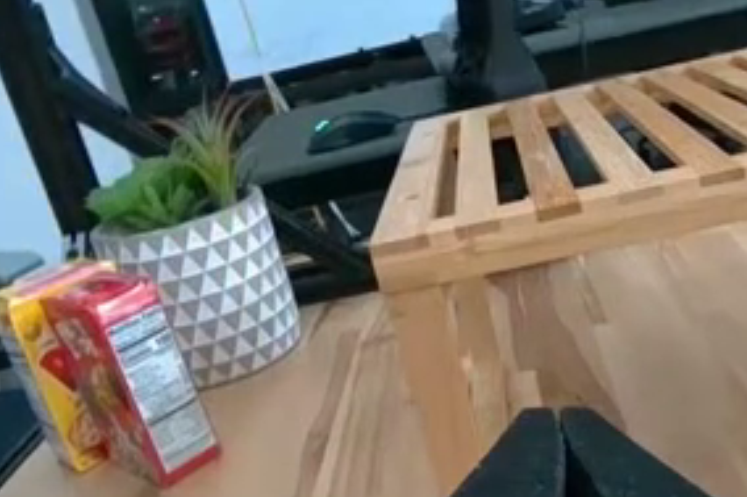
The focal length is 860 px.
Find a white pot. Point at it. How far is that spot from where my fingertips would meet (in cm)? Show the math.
Where the fingertips would meet: pixel (569, 442), depth ≈ 10.9 cm
White pot: pixel (214, 266), depth ≈ 61.3 cm
Ahead = object depth - fingertip depth = 61.3 - 10.9 = 50.4 cm
Right of the fingertips ≈ -20.6 cm
Down from the fingertips ≈ -4.0 cm
Distance = √(ahead² + right² + down²) = √(50.4² + (-20.6)² + (-4.0)²) = 54.6 cm
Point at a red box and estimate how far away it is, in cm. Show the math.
Position in the image: (109, 319)
Edge pixels: (90, 276), (177, 479)
Size in pixels = √((177 - 90)² + (479 - 276)²) = 221 px
Physical size ≈ 13.2 cm
Depth = focal length · physical size / size in pixels = 860 · 13.2 / 221 = 51.4 cm
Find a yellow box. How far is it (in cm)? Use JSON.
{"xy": [22, 324], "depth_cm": 52.1}
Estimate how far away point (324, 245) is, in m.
0.752
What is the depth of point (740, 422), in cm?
44.7
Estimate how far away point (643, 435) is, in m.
0.455
